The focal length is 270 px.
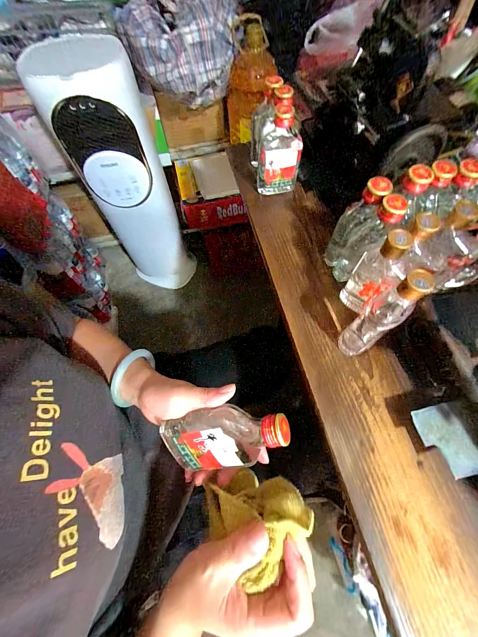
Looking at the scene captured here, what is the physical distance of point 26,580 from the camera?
187mm

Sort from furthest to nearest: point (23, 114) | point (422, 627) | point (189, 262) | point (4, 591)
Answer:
point (189, 262) → point (23, 114) → point (422, 627) → point (4, 591)

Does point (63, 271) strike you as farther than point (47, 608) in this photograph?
Yes

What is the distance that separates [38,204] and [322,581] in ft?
4.914

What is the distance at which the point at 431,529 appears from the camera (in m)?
0.275

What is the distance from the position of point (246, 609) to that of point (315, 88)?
60.0 cm

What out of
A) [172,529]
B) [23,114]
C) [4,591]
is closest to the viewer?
[4,591]

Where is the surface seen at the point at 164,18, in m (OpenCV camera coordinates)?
(-0.197, -0.786, 0.697)

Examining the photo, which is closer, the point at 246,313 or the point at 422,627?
the point at 422,627

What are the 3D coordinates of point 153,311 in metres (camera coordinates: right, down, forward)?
(-0.420, -0.035, 1.309)

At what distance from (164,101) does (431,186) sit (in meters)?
0.998

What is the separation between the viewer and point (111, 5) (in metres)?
0.685

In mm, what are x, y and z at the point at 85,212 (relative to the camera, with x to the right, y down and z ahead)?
(-679, -472, 1178)

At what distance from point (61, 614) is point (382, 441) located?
1.077ft

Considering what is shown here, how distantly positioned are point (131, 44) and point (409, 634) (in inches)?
46.82

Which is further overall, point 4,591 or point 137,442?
point 137,442

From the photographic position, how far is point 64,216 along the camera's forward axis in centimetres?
100.2

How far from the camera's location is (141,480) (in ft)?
1.168

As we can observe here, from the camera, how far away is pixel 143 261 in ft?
3.928

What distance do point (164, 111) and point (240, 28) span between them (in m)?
0.359

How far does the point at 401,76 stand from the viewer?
328mm

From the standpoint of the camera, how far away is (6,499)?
0.201 meters

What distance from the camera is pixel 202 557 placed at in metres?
0.215
